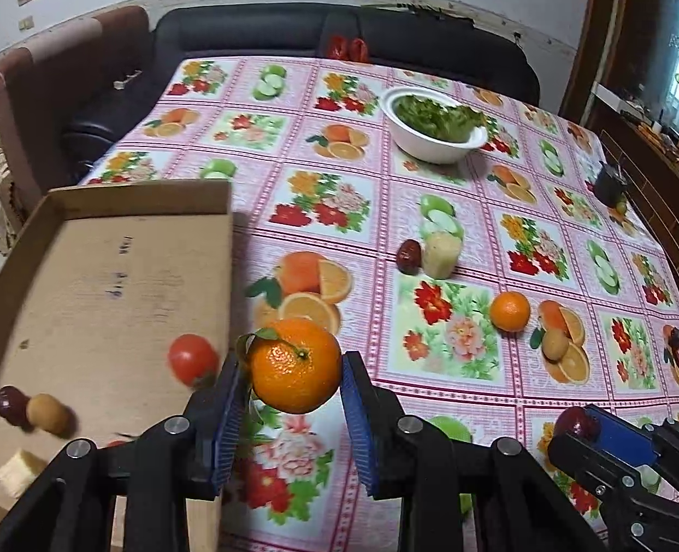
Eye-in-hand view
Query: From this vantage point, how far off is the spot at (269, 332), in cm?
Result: roughly 11.1 centimetres
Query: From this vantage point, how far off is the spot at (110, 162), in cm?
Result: roughly 34.7 centimetres
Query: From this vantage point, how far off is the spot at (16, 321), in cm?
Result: roughly 18.6 centimetres
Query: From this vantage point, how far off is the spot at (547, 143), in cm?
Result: roughly 50.3 centimetres
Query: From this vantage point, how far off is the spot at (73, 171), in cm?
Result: roughly 104.9 centimetres
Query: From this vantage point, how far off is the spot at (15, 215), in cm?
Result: roughly 93.4 centimetres
